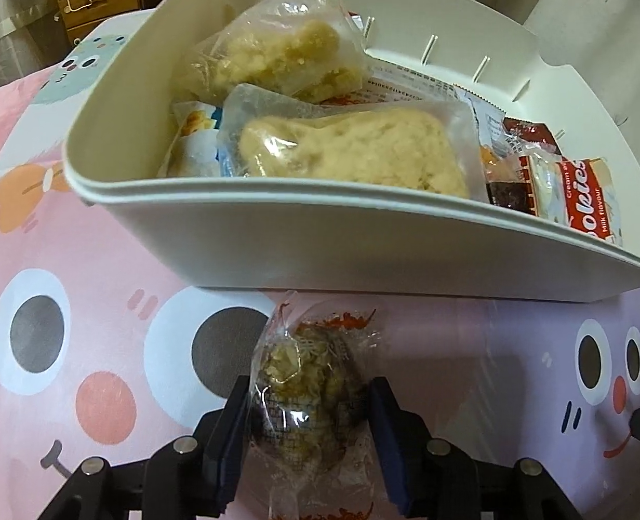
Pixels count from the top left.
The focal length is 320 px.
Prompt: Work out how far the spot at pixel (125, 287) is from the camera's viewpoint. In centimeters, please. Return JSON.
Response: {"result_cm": 13.0}

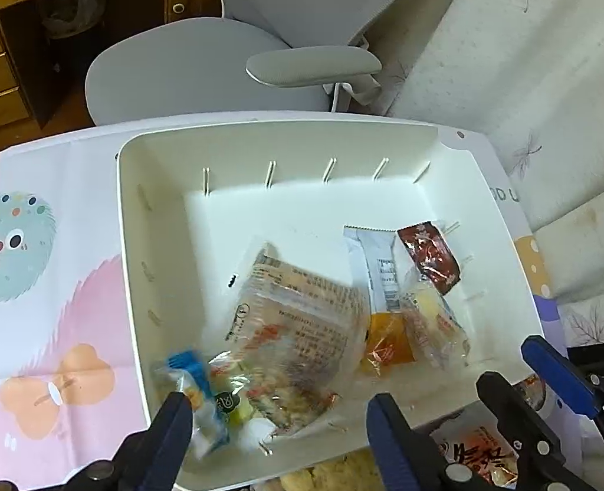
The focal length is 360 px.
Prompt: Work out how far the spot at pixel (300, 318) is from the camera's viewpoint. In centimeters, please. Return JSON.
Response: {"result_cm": 25.2}

